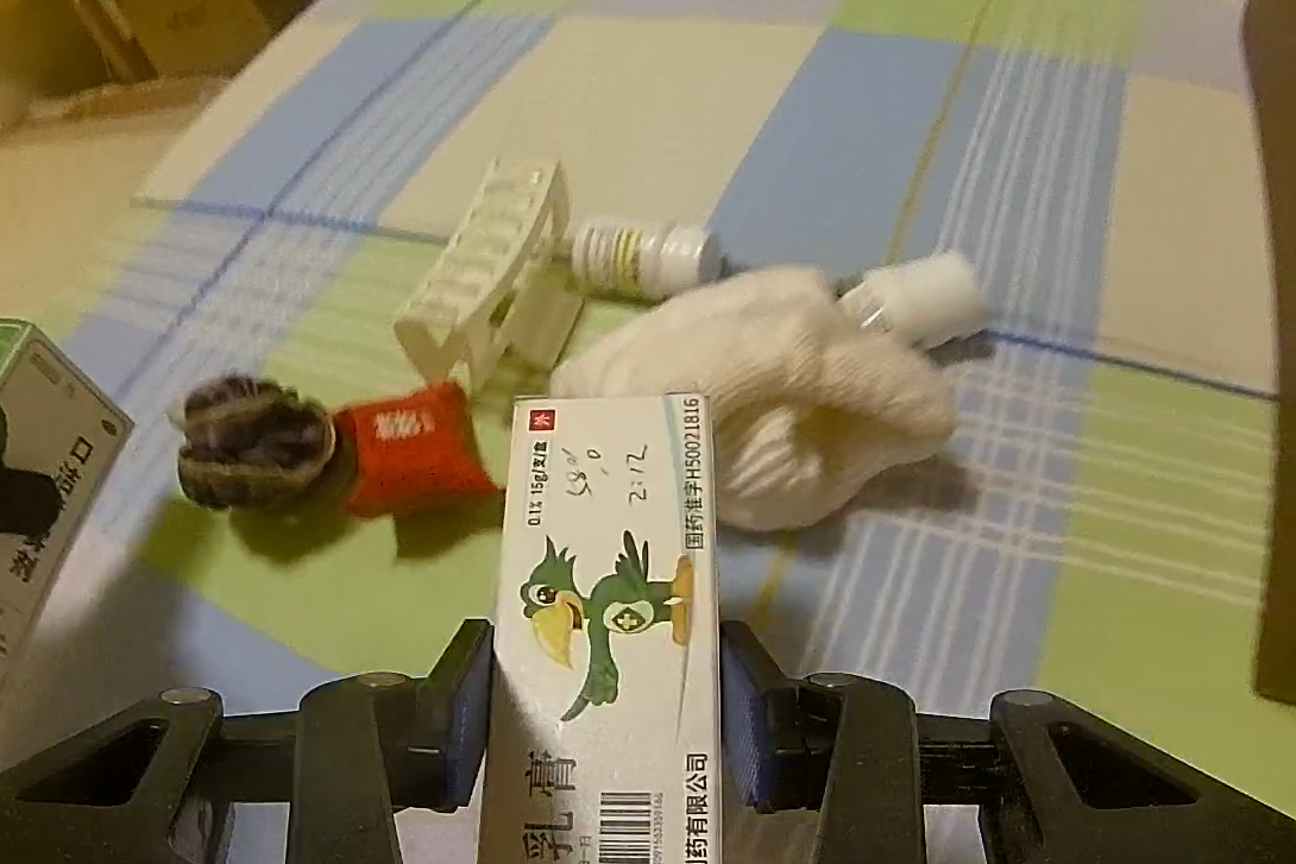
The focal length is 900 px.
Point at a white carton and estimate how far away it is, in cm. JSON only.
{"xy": [603, 730], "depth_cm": 12.7}
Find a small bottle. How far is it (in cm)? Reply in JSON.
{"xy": [629, 258], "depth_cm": 30.1}
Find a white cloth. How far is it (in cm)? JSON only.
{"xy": [815, 403], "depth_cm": 21.3}
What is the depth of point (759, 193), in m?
0.333
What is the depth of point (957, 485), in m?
0.243
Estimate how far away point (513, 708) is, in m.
0.130
